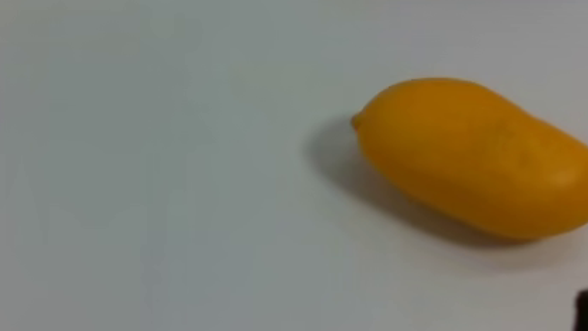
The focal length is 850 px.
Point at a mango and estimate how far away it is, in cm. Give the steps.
Location: (461, 149)
Edges: (374, 99), (587, 222)
Span in the image = √((587 − 374)² + (222 − 99)²) = 246 px
True span ≈ 10.7 cm
Depth = focal length × true span ÷ span in the image = 850 × 10.7 ÷ 246 = 37.0 cm
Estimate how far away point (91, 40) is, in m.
0.508
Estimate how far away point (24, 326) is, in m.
0.382
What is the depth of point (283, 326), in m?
0.382
